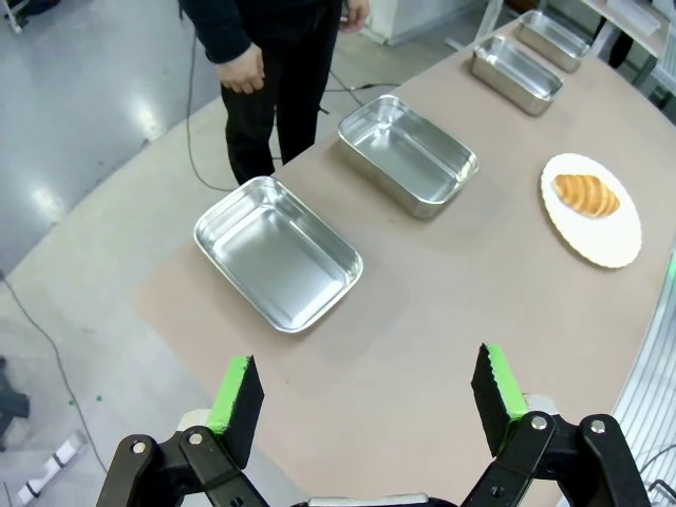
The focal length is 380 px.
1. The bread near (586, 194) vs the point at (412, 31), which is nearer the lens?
the bread near (586, 194)
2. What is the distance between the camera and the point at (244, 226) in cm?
approx. 49.5 cm
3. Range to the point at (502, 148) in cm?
approx. 59.4 cm
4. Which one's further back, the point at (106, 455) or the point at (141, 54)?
the point at (141, 54)
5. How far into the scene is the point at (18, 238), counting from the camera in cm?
approx. 141.5 cm
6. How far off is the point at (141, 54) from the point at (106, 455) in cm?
approx. 221.6 cm
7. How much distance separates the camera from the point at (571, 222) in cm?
approx. 53.2 cm
